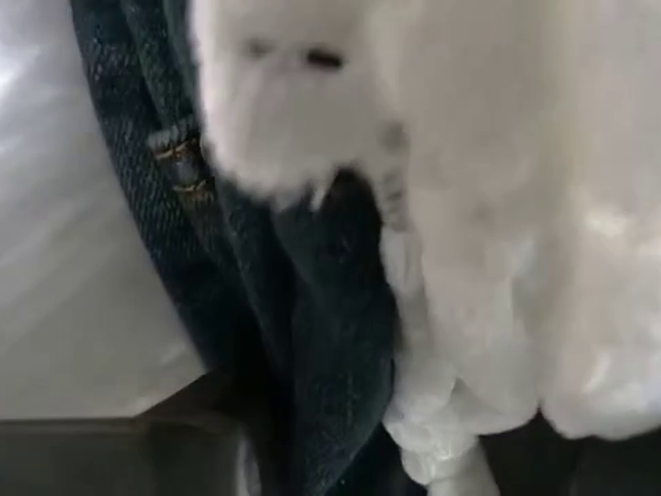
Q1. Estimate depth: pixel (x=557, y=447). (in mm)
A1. 62

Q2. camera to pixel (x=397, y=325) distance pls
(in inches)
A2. 2.8

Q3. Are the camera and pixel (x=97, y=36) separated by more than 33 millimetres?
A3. yep

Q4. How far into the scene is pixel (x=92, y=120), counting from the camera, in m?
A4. 0.080

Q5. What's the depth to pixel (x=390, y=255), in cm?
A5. 6.6

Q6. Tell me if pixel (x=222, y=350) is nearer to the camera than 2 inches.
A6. nope

